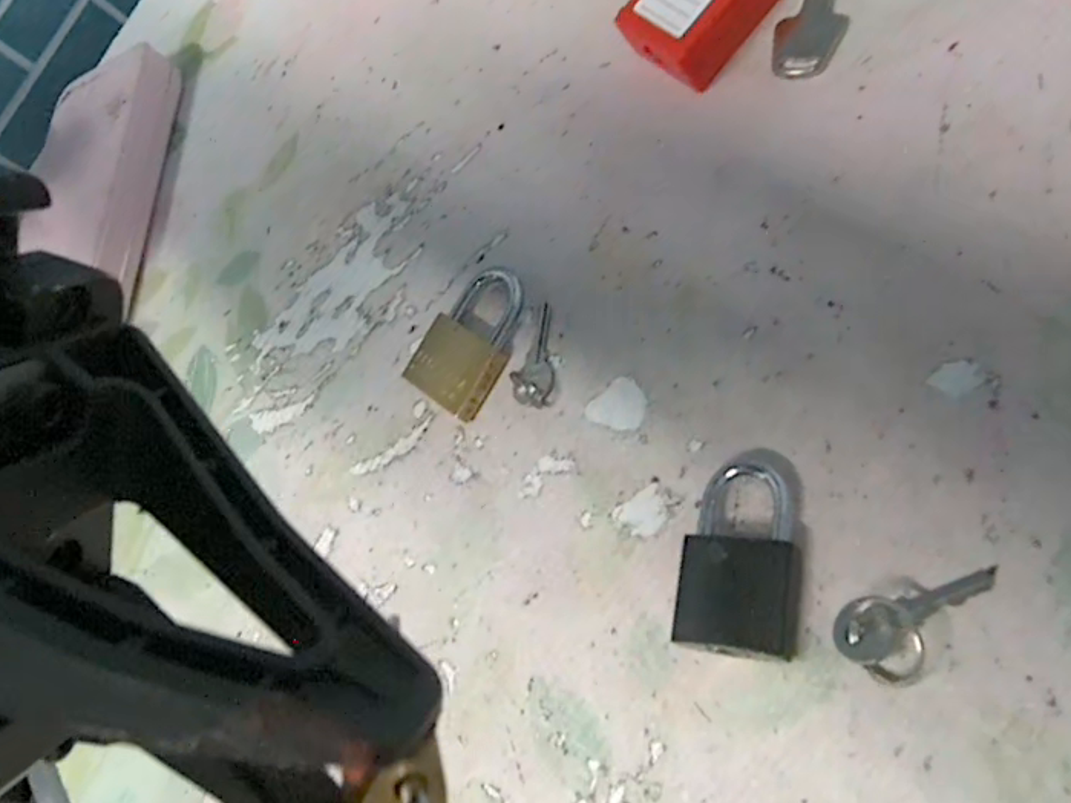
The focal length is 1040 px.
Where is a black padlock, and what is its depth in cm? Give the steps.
Position in the image: (737, 610)
Edges: (684, 544), (798, 559)
Size in the image = sqrt((798 - 684)**2 + (559 - 544)**2) = 115 px
True size ~ 3.0 cm
Distance from the camera = focal length * true size / size in the image = 1040 * 3.0 / 115 = 27.1 cm
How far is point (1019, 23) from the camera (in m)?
0.303
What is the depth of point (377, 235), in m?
0.437
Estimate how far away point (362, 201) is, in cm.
45.3
